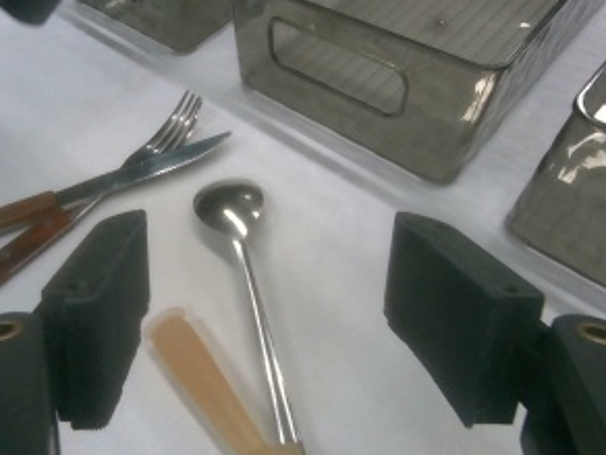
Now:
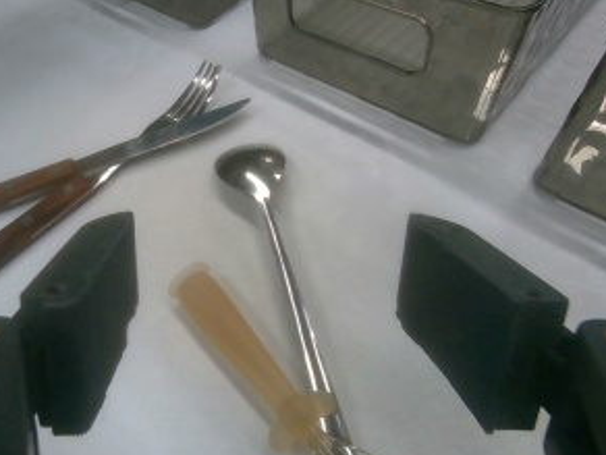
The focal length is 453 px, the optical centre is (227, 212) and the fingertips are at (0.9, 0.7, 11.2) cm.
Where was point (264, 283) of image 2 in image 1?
[238, 327]
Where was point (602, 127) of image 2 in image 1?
[570, 179]
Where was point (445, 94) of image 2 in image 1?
[421, 136]
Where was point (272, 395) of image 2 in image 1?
[241, 447]
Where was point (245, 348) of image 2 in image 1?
[216, 397]
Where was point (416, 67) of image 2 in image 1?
[392, 109]
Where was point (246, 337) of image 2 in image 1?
[217, 387]
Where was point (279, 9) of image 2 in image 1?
[260, 42]
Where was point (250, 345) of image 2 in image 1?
[220, 395]
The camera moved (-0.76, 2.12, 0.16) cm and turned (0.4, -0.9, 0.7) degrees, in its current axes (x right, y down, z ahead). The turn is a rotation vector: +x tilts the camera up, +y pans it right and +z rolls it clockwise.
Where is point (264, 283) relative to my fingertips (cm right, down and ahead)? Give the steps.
Same point in image 1: (238, 327)
Lens distortion: small
With the camera's turn undone = (238, 327) rotated by (-0.4, 0.9, -0.7) degrees = (247, 330)
Parallax in y = 330 − 283 = 47 px
Pixels from centre = 330 − 212 = 118 px
Depth = (focal length × move down − pixels from centre × move ahead) / parallax = (453 × 2.12 − 118 × 0.16) / 47 = (960.36 − 18.88) / 47 = 941.48 / 47 = 20.0 cm
Right of the camera = (x − centre x) × depth / focal length = (264 − 227) × 20.0 / 453 = 1.6 cm
Down from the camera = (y − centre y) × depth / focal length = (283 − 212) × 20.0 / 453 = 3.1 cm
From the fingertips = (right, down, depth) − fingertips = (1.6, 3.1, 20.0) − (0.9, 0.7, 11.2) = (0.7, 2.4, 8.8) cm
Between the fingers? no
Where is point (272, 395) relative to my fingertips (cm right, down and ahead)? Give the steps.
Same point in image 1: (241, 447)
Lens distortion: small
With the camera's turn undone = (241, 447) rotated by (-0.4, 0.9, -0.7) degrees = (251, 451)
Parallax in y = 451 − 395 = 56 px
Pixels from centre = 451 − 212 = 239 px
Depth = (focal length × move down − pixels from centre × move ahead) / parallax = (453 × 2.12 − 239 × 0.16) / 56 = (960.36 − 38.24) / 56 = 922.12 / 56 = 16.5 cm
Right of the camera = (x − centre x) × depth / focal length = (272 − 227) × 16.5 / 453 = 1.6 cm
Down from the camera = (y − centre y) × depth / focal length = (395 − 212) × 16.5 / 453 = 6.7 cm
From the fingertips = (right, down, depth) − fingertips = (1.6, 6.7, 16.5) − (0.9, 0.7, 11.2) = (0.7, 6.0, 5.3) cm
Between the fingers? no
